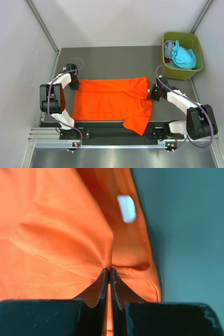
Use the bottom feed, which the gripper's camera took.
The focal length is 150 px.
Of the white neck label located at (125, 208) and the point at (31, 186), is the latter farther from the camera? yes
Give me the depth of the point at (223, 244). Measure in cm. Somewhere near 13.1 centimeters.
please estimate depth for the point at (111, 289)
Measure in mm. Estimated at 93 millimeters.
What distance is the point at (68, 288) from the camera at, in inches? 10.1 inches, roughly.
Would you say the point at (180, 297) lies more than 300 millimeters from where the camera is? no
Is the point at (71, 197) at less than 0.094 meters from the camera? no
